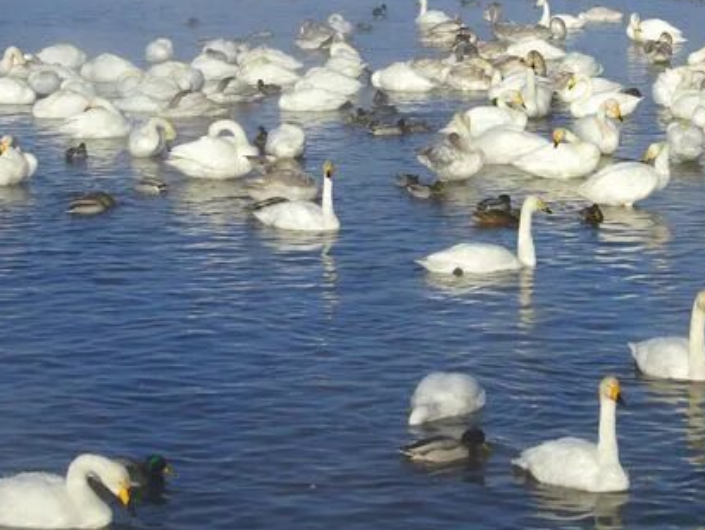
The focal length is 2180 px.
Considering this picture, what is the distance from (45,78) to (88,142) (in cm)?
340

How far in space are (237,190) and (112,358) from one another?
5817 millimetres

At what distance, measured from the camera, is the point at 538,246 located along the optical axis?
17891 mm

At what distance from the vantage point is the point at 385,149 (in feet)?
74.1

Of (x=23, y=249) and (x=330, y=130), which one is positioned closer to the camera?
(x=23, y=249)

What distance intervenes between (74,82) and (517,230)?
8.57m

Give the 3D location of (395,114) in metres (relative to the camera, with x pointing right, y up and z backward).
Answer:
(0.47, 1.64, -23.77)

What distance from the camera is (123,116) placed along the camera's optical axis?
78.5ft

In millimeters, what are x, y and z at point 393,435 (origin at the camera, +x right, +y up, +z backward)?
(245, -999, -12844)

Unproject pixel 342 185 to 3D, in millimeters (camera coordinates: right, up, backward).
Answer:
(-96, 747, -20524)

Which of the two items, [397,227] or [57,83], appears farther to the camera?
[57,83]

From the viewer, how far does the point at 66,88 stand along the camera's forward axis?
2487 cm

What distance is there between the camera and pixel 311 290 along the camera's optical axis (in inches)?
646

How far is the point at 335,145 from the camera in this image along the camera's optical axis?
22.8m

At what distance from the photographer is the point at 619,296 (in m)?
16.1

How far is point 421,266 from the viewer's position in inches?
669

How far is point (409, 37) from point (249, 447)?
20.4 metres

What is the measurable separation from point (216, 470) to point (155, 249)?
5762 mm

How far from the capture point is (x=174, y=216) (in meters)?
19.2

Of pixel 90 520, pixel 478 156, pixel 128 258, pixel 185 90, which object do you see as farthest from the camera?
pixel 185 90

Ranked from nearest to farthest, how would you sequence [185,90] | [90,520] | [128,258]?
1. [90,520]
2. [128,258]
3. [185,90]

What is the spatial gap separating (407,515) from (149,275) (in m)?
5.81
